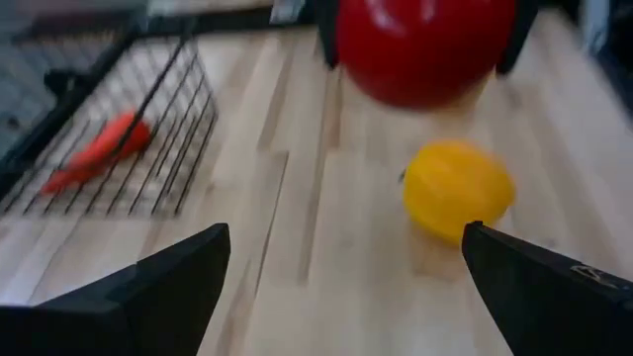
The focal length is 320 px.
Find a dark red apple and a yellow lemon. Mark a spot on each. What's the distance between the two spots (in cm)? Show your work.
Dark red apple: at (422, 45), depth ~ 10.3 cm
Yellow lemon: at (458, 181), depth ~ 23.9 cm
Gap across the image ~ 8.3 cm
Depth gap = 23.9 - 10.3 = 13.6 cm
Total distance = sqrt(gap across the image**2 + depth gap**2) = sqrt(8.3**2 + 13.6**2) = 15.9 cm
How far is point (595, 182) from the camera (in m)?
0.295
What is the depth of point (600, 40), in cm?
41.0
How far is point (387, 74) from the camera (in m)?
0.112
